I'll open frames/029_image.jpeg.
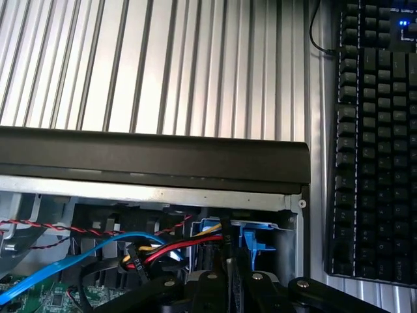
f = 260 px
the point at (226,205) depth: 16.3 centimeters
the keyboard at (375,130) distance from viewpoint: 30.9 centimeters
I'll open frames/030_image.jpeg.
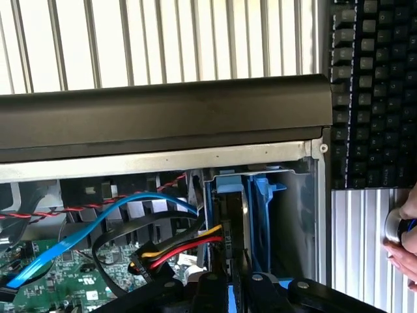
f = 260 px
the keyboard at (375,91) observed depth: 28.1 centimeters
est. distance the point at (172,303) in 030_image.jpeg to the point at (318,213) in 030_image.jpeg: 10.2 centimeters
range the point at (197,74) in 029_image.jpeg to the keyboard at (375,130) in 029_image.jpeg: 24.4 centimeters
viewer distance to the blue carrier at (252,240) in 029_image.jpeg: 18.5 centimeters
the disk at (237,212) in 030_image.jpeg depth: 16.6 centimeters
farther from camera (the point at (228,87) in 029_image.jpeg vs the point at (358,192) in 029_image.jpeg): the point at (228,87) in 029_image.jpeg
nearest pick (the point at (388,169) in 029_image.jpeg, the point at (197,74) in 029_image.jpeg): the point at (388,169) in 029_image.jpeg
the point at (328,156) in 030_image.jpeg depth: 14.7 centimeters
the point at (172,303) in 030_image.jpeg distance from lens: 9.4 centimeters
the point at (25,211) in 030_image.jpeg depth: 17.9 centimeters
